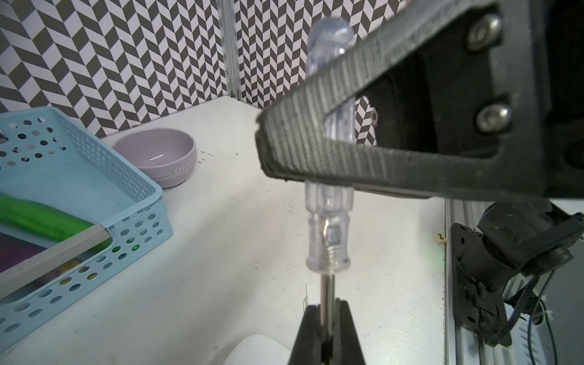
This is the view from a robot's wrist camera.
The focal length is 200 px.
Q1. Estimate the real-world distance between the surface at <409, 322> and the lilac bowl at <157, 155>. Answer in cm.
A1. Roughly 50.3 cm in a straight line.

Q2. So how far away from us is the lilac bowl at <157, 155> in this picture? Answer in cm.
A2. Depth: 39.9 cm.

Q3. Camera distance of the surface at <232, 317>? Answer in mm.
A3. It's roughly 245 mm from the lens.

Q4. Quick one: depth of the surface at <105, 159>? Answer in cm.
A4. Its depth is about 31.9 cm.

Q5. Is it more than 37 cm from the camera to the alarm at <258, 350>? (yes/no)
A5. No

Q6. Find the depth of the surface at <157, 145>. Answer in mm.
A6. Approximately 394 mm.

